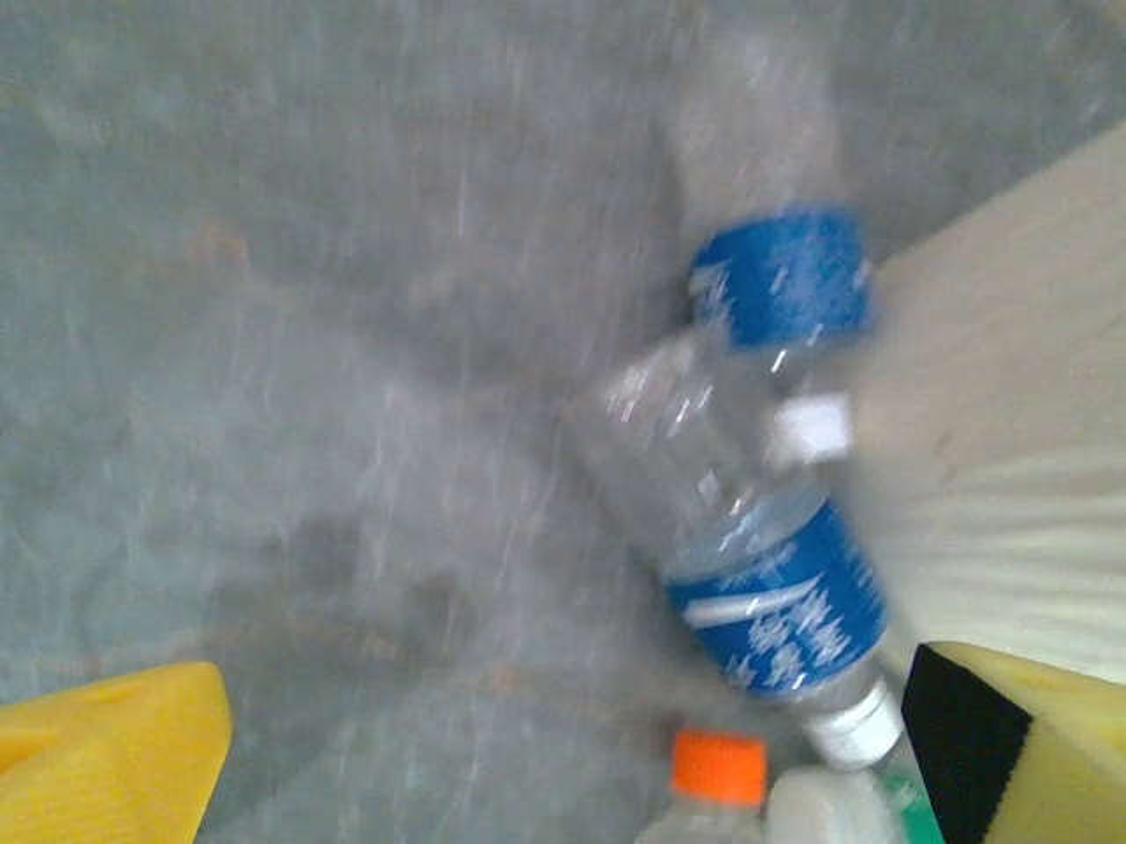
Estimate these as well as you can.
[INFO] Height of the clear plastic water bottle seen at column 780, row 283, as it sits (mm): 63
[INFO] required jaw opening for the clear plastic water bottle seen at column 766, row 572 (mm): 63
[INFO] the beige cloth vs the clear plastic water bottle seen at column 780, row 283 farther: clear plastic water bottle
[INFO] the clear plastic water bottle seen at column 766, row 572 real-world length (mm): 161
